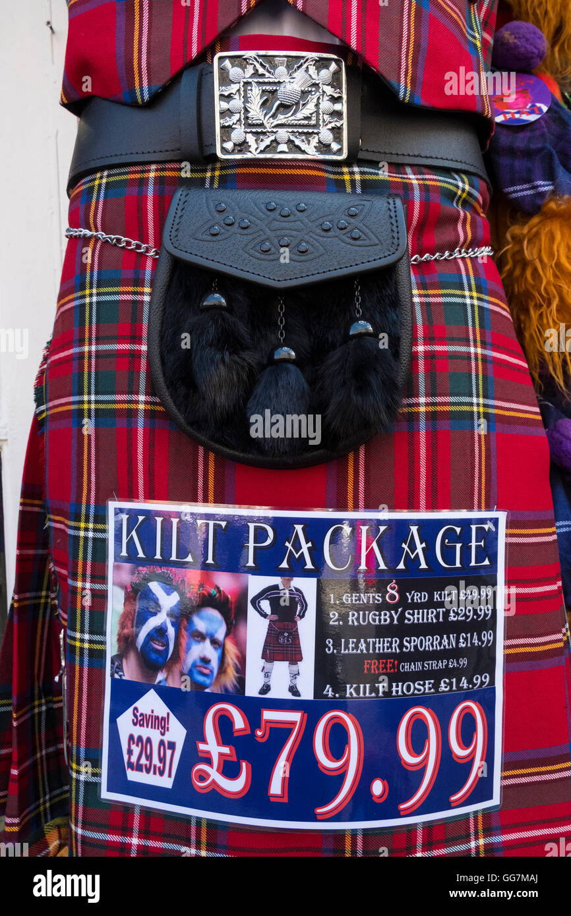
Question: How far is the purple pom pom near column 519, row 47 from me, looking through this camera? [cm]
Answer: 64.5 cm.

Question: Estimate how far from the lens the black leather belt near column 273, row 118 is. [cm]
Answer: 52.4 cm.

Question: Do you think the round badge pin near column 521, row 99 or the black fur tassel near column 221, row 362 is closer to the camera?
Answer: The black fur tassel.

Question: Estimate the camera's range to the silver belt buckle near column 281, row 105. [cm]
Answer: 52.3 cm.

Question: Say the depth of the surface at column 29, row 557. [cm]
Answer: 67.5 cm.

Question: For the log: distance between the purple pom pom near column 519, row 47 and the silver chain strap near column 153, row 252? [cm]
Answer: 36.6 cm.

